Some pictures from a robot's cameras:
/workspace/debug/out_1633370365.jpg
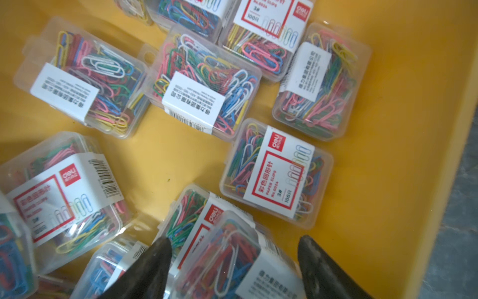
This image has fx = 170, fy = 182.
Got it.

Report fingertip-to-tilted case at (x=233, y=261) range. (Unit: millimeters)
14
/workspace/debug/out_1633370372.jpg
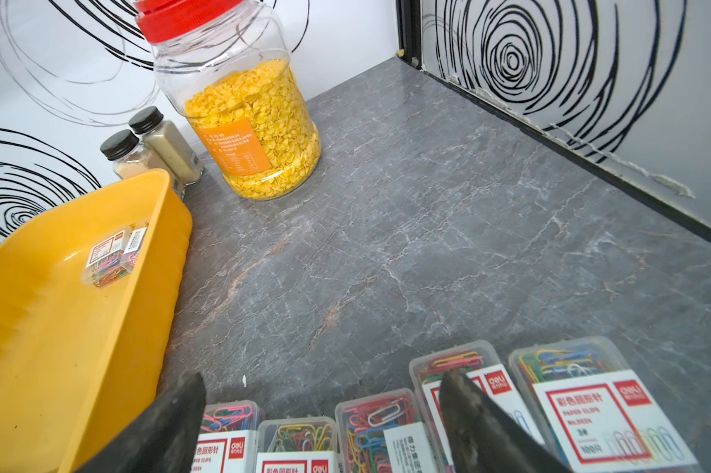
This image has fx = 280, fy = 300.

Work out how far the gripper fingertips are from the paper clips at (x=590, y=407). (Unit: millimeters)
144
